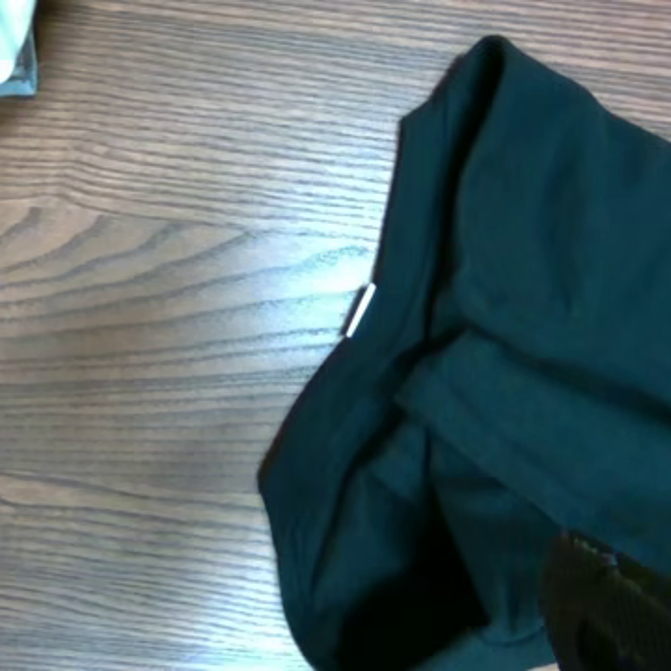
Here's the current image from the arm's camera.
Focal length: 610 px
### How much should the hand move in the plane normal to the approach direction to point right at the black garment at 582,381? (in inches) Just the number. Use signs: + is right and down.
5.9, 2.7

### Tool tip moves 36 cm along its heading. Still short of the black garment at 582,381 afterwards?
Nope

